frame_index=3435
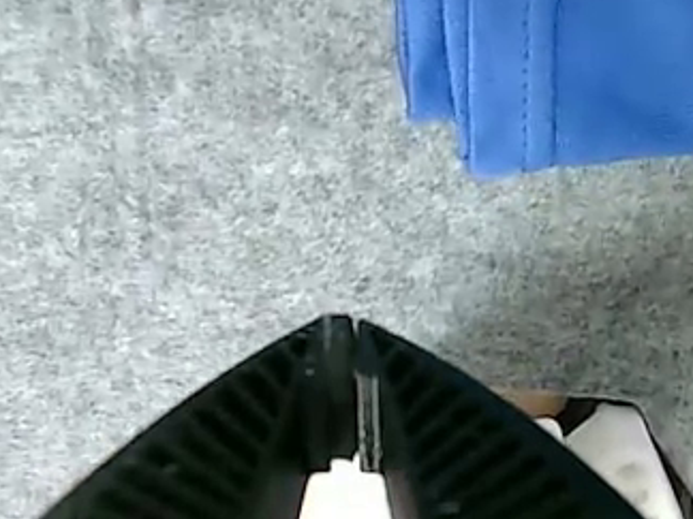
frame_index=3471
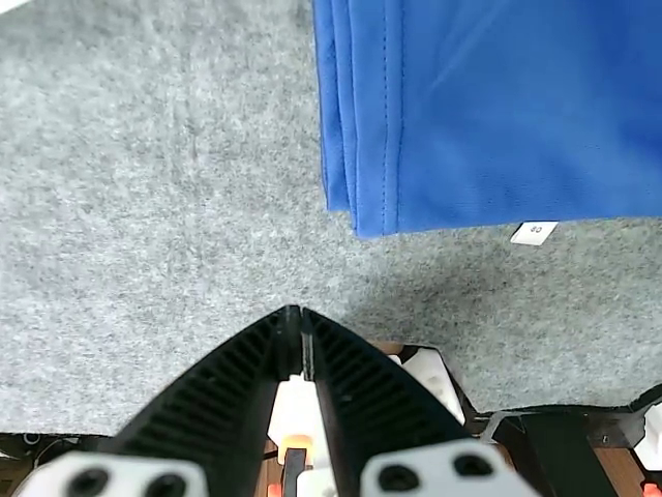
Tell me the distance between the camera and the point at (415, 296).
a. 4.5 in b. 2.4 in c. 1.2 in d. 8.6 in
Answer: d. 8.6 in
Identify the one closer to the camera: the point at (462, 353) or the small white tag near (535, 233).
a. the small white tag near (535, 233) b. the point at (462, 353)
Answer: a. the small white tag near (535, 233)
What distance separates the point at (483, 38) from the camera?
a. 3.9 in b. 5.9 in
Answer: b. 5.9 in
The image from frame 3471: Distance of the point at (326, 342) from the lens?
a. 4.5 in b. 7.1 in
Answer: a. 4.5 in
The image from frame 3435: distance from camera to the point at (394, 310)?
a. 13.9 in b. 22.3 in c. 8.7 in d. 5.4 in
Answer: c. 8.7 in
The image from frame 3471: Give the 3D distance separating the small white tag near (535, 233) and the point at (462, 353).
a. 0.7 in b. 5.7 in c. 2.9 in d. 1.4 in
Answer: c. 2.9 in
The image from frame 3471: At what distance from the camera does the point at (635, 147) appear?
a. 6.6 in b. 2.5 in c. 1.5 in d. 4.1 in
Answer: a. 6.6 in
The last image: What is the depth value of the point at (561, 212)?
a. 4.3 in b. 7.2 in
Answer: b. 7.2 in
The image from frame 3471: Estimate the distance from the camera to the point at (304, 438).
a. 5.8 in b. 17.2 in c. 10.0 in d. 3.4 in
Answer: c. 10.0 in
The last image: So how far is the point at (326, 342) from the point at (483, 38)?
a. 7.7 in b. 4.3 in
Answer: b. 4.3 in
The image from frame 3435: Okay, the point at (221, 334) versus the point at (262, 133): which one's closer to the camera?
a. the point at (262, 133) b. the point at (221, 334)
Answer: a. the point at (262, 133)
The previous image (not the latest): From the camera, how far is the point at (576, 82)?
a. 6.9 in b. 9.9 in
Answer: a. 6.9 in
